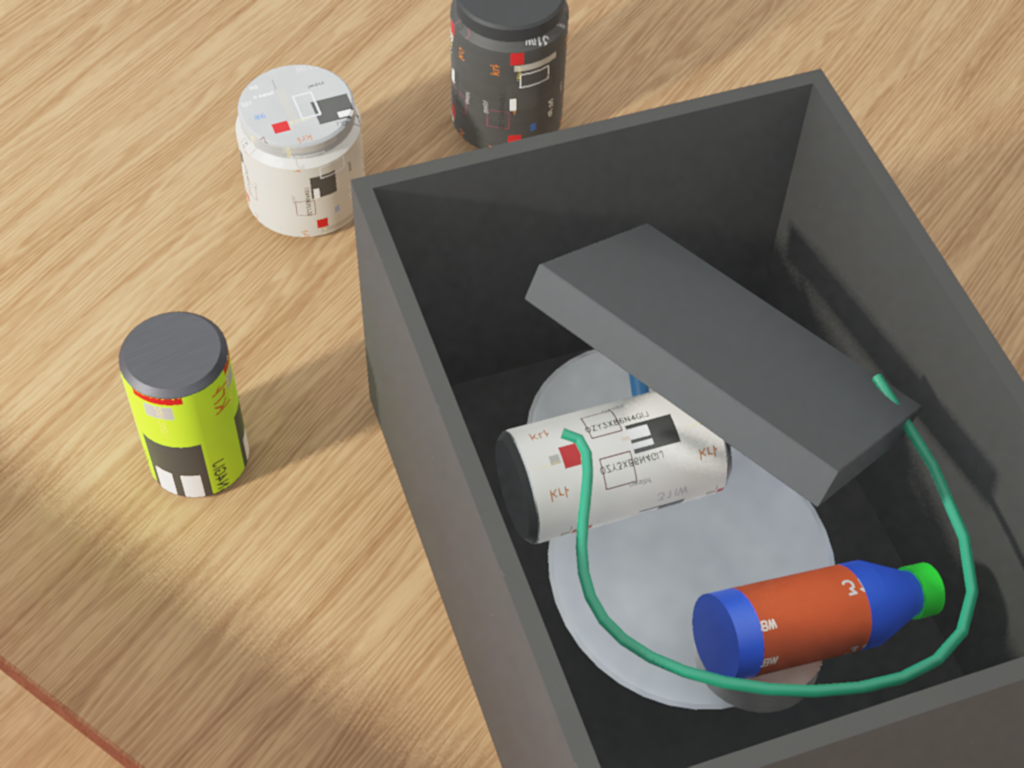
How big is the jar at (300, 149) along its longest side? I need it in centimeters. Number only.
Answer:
12.3
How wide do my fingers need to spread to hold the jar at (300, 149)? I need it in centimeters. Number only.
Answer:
8.7
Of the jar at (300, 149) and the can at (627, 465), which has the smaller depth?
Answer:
can
